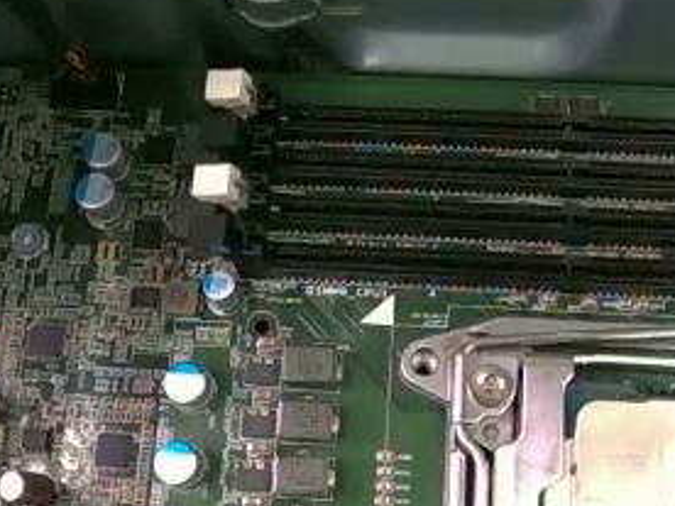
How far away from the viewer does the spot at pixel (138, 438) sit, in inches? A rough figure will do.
7 in.
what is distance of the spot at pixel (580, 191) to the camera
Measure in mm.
197 mm.
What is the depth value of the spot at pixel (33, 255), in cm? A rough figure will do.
20 cm.
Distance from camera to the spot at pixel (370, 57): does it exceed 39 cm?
No.
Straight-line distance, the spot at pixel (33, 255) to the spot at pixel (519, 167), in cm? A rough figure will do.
10 cm.
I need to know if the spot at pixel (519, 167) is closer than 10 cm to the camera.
No.
